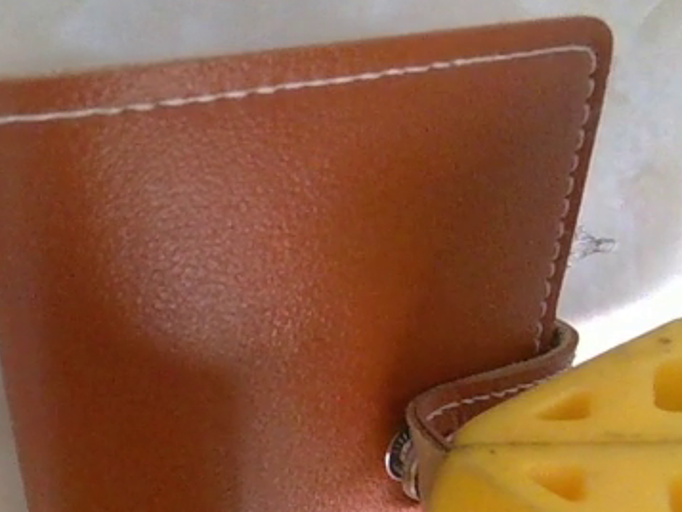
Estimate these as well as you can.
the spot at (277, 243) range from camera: 80 millimeters.
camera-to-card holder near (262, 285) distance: 81 millimeters.
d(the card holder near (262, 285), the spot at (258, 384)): 12 millimeters.
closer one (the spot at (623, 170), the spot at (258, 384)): The spot at (258, 384).
